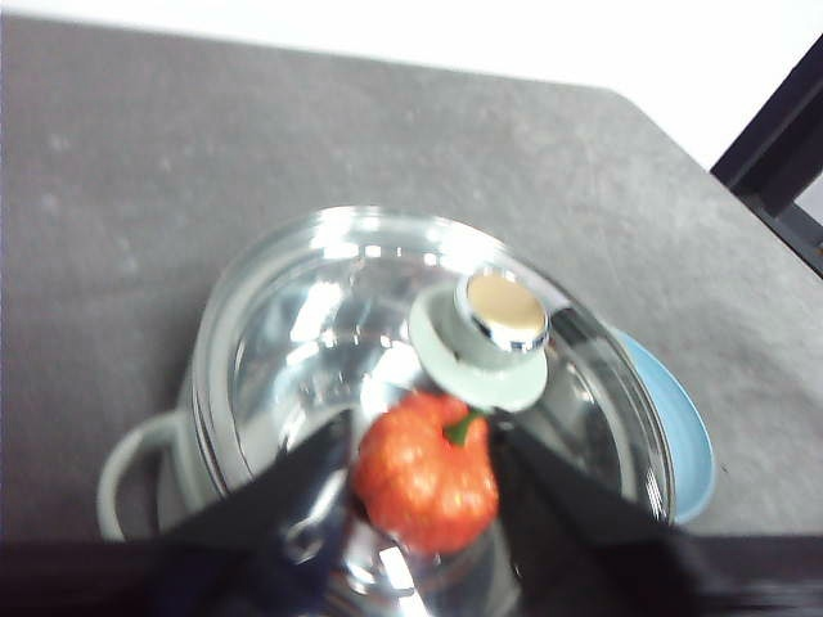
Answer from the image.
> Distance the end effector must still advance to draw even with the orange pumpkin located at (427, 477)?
127 mm from the fingertips.
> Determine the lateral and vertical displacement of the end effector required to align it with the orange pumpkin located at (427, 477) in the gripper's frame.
Go 3 mm right and 108 mm down.
